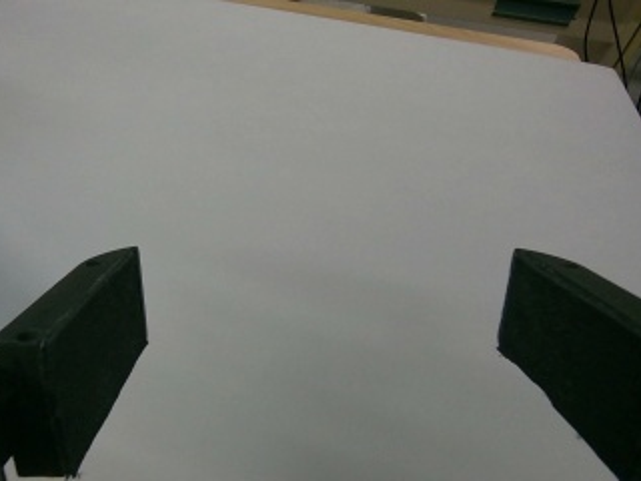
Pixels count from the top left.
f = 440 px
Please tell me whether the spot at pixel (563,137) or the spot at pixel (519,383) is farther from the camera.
the spot at pixel (563,137)
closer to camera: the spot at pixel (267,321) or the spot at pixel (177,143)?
the spot at pixel (267,321)
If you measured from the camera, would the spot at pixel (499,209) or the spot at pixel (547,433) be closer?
the spot at pixel (547,433)
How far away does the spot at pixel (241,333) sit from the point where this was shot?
166 mm
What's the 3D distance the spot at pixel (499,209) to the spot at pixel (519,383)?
104 mm
